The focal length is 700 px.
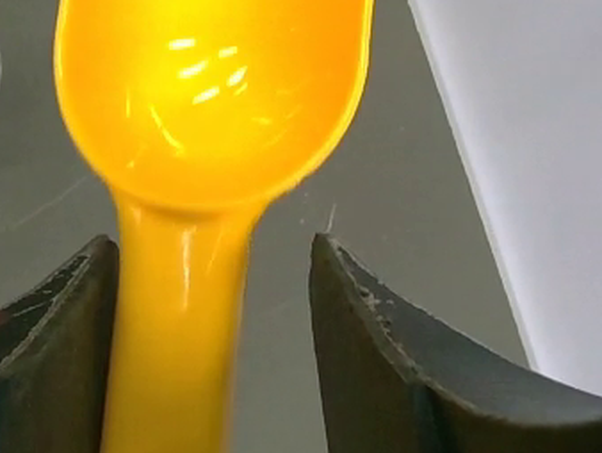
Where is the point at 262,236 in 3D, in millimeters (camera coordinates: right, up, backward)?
(-29, -6, -518)

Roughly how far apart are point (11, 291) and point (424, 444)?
36.2 cm

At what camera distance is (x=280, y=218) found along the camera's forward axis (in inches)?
20.88

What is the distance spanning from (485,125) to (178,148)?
61.8 cm

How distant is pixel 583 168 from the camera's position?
0.659 m

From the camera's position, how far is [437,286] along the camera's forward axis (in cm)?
64.9

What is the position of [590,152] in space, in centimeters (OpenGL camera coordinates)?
(25.9, 6.8, -65.0)

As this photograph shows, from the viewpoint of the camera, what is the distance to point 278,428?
1.673 feet

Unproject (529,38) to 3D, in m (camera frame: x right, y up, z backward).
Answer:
(0.209, 0.173, -0.646)

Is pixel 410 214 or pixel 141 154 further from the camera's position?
pixel 410 214

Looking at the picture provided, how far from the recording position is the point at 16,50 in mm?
402

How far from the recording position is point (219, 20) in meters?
0.136

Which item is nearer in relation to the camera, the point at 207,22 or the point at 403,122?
the point at 207,22

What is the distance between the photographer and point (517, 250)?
73.1 centimetres

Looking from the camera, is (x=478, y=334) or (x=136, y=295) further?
(x=478, y=334)

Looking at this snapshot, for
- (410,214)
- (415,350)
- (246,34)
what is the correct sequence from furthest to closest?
1. (410,214)
2. (246,34)
3. (415,350)

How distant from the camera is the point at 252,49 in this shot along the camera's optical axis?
135 mm

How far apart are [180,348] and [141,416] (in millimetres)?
13

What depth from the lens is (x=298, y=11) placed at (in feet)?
0.442

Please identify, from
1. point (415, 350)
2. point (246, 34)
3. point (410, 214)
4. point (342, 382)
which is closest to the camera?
point (415, 350)

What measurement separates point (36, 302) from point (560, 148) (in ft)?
2.081

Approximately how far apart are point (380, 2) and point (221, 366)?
0.575m
